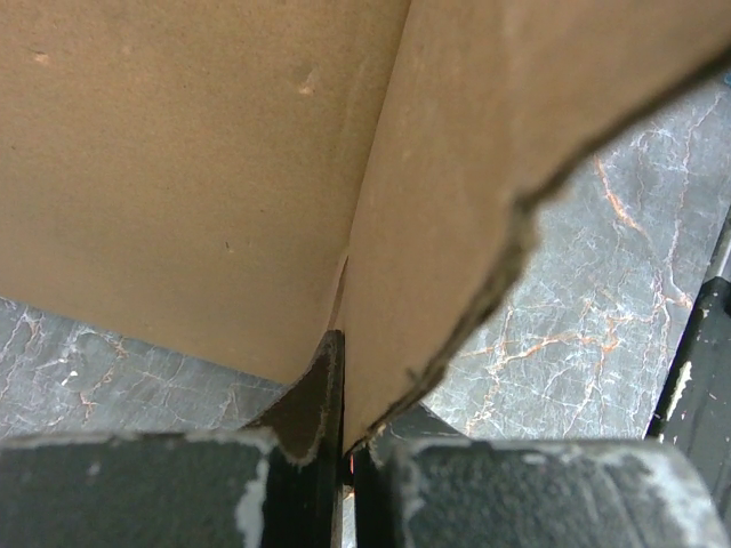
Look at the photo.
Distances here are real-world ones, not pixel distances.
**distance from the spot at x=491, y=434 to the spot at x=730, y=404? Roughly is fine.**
Approx. 16 cm.

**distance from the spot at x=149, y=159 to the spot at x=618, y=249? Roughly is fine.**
Approx. 32 cm.

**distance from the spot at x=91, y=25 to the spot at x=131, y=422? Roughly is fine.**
Approx. 21 cm.

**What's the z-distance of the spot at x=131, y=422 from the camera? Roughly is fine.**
Approx. 25 cm.

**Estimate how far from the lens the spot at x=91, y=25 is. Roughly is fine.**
Approx. 10 cm.

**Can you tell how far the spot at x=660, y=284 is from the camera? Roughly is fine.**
Approx. 35 cm.

